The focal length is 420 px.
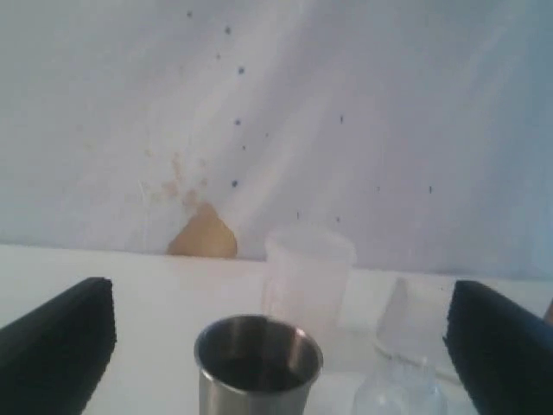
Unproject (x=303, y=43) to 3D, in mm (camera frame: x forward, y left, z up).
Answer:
(609, -41, 206)

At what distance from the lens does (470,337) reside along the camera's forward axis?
10.1cm

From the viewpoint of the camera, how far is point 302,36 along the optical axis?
60.6cm

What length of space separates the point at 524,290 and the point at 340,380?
457mm

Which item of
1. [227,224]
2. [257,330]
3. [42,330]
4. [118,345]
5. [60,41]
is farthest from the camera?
[227,224]

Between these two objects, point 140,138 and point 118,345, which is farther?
point 140,138

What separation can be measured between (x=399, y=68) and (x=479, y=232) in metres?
0.340

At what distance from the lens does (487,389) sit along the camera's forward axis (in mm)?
94

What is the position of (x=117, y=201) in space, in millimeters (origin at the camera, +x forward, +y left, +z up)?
(636, 234, -20)

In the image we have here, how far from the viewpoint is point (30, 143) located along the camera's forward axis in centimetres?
58.9

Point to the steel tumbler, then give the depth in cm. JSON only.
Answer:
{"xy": [257, 367], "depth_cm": 32.6}

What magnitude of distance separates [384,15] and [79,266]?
1.855 feet

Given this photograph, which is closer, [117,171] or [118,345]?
[118,345]

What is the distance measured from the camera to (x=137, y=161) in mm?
620

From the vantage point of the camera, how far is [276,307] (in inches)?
18.12

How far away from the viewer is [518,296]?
0.715 meters

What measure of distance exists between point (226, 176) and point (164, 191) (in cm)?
9.6

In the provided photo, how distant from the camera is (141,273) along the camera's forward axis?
61.6 cm
